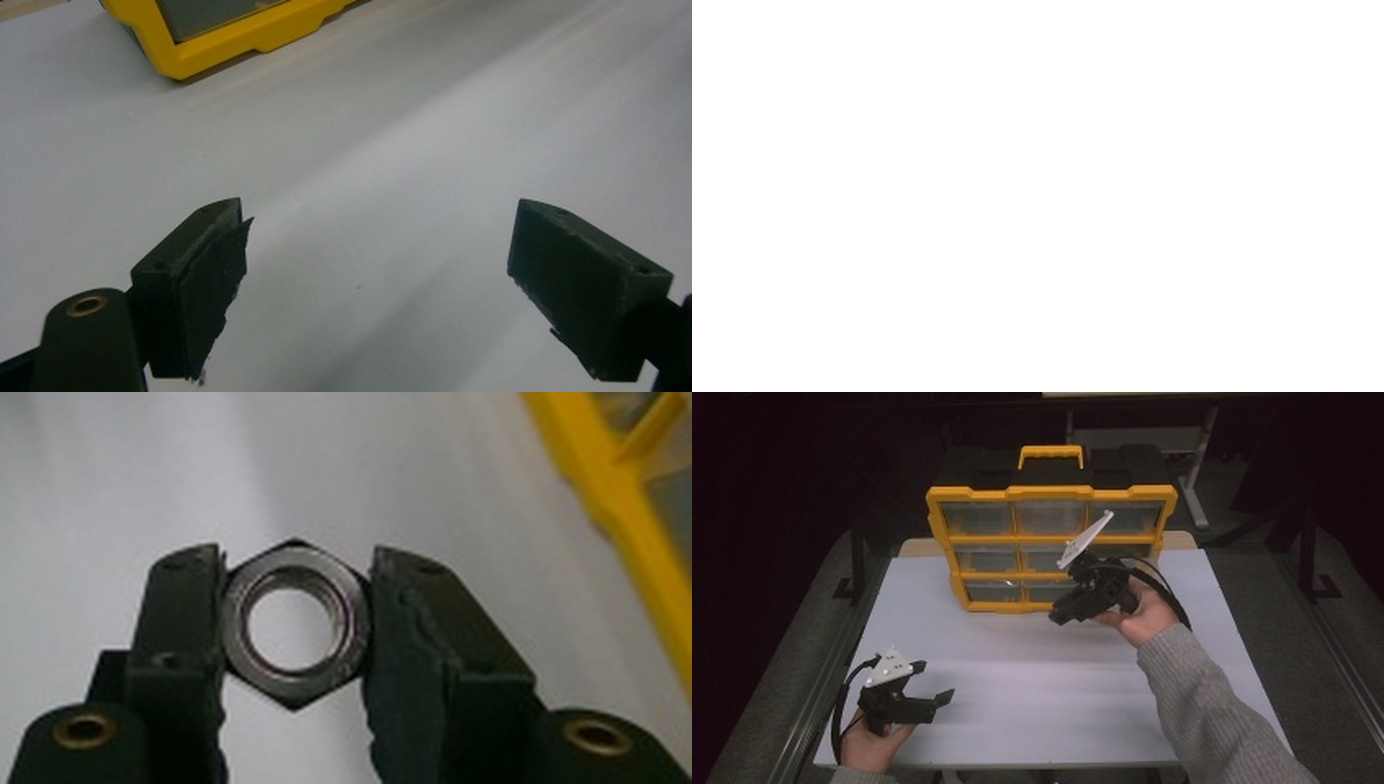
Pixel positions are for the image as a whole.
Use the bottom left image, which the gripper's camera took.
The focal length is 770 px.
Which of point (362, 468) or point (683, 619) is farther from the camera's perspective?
point (362, 468)

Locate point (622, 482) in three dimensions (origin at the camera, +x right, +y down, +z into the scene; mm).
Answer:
(103, -41, 309)

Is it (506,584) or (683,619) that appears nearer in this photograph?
(683,619)

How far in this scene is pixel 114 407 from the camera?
1.090ft

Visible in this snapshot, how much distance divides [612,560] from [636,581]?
0.057 feet

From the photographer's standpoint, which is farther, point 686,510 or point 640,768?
point 686,510

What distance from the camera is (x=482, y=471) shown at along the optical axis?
332 millimetres

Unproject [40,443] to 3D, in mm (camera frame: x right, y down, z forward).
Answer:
(-136, -65, 324)

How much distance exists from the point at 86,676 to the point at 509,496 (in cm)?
18.7

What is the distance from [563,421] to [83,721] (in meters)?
0.280

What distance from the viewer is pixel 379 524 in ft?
1.056

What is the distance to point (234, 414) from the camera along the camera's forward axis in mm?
334

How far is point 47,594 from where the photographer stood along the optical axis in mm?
302

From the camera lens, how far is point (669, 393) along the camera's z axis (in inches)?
10.39

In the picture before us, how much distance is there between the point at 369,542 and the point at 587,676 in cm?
9.6

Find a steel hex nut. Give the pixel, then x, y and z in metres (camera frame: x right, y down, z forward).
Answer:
[291, 622], at (-0.023, 0.014, 0.306)

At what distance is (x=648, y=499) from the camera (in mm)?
306

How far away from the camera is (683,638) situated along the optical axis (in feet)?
0.959
